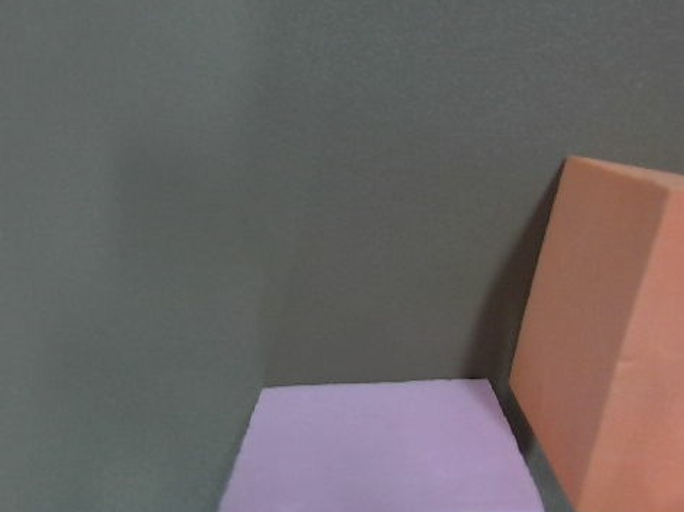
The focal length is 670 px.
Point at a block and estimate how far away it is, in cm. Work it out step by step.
Location: (373, 489)
Endpoints: (227, 488), (534, 488)
Apparent span = 534 − 227 = 307 px
Physical span ≈ 6.0 cm
Distance from the camera = focal length × physical span ÷ apparent span = 670 × 6.0 ÷ 307 = 13.1 cm
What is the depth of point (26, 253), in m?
0.181
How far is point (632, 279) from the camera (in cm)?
11.6
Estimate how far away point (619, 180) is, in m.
0.130
